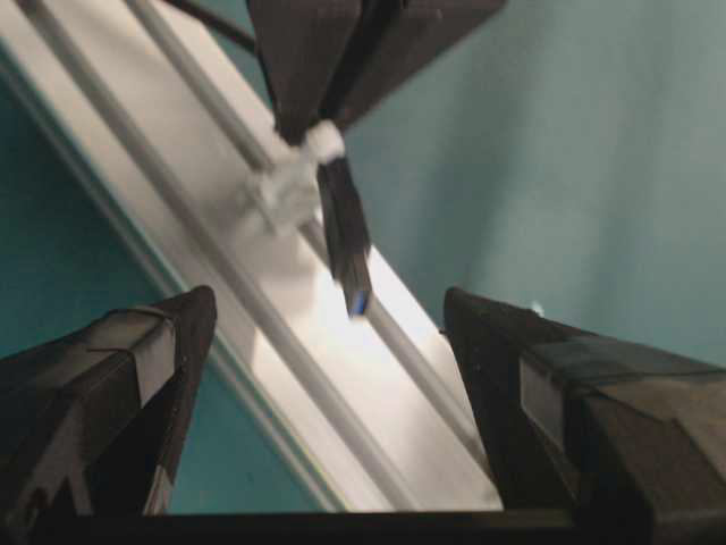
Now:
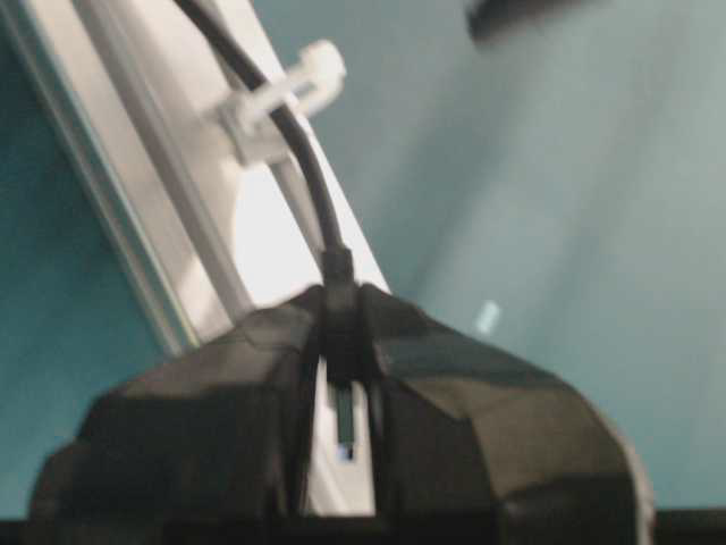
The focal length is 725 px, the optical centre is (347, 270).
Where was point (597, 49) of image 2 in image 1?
[600, 43]
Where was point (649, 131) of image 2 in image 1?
[670, 106]
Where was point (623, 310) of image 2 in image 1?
[680, 281]
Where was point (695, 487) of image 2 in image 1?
out of view
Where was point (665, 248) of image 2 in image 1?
[712, 212]
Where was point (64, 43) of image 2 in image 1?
[117, 164]
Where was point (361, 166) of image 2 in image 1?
[393, 204]
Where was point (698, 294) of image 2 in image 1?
out of view
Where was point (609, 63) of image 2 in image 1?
[615, 52]
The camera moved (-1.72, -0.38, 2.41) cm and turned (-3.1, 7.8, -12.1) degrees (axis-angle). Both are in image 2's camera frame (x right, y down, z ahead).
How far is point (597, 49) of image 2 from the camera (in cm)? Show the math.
In image 1: (600, 43)
Lens distortion: small
With the camera's turn undone = (600, 43) rotated by (3.1, -7.8, 12.1) degrees = (542, 57)
Disparity in x = 542 - 597 = -55 px
Pixels from centre = 542 - 347 = 195 px
Depth = (focal length × move right - pixels from centre × move ahead) / disparity = (725 × (-1.72) - 195 × 2.41) / (-55) = (-1247 - 469.95) / (-55) = -1716.95 / (-55) = 31.2 cm
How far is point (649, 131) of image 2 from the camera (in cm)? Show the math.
In image 1: (670, 106)
Lens distortion: small
With the camera's turn undone = (670, 106) rotated by (3.1, -7.8, 12.1) degrees = (591, 133)
Disparity in x = 591 - 649 = -58 px
Pixels from centre = 591 - 347 = 244 px
Depth = (focal length × move right - pixels from centre × move ahead) / disparity = (725 × (-1.72) - 244 × 2.41) / (-58) = (-1247 - 588.04) / (-58) = -1835.04 / (-58) = 31.6 cm
